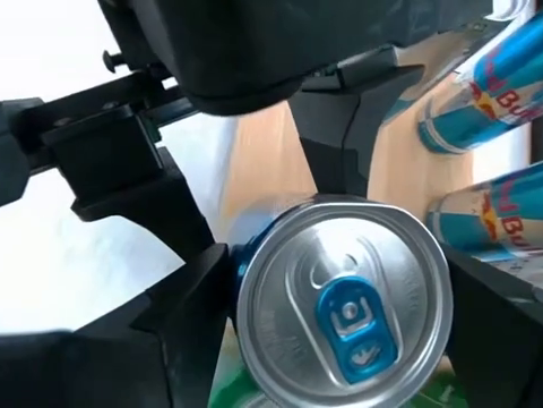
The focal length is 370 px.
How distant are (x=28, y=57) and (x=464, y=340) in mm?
341

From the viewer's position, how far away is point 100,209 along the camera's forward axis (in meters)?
0.090

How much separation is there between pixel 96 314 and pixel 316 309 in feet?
0.736

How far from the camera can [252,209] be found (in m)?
0.247

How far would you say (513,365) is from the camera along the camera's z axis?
6.4 cm

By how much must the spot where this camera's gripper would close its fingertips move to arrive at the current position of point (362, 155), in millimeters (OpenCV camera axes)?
(20, -38, 38)

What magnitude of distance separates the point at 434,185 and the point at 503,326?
0.773ft

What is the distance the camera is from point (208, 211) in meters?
0.287

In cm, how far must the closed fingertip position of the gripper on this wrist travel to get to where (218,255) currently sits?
3.3

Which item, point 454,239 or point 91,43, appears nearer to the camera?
point 454,239

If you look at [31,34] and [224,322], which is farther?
[31,34]

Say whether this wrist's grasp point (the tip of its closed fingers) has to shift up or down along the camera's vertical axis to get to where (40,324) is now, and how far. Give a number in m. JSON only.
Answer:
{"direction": "down", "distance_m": 0.060}

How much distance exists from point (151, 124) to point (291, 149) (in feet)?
0.559

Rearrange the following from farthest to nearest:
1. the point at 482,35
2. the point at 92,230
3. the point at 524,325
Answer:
the point at 92,230 → the point at 482,35 → the point at 524,325

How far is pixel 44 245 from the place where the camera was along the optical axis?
0.850 feet

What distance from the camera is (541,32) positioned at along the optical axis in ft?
0.602

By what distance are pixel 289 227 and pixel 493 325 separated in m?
0.045

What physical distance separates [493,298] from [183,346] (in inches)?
2.40

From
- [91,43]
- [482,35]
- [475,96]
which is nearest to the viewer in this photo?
[482,35]

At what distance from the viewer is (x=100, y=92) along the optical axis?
9.7 cm

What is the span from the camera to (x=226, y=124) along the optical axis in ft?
1.012

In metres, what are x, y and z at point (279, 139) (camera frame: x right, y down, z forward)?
(0.006, -0.046, 0.262)

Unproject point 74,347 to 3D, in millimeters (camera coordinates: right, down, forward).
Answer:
(-23, 17, 44)

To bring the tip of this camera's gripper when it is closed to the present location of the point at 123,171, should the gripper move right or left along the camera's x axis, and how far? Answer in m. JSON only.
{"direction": "left", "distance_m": 0.052}

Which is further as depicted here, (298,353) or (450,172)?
(450,172)

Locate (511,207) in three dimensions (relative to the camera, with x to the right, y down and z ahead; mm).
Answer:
(133, 2, 194)

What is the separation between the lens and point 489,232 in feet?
0.694
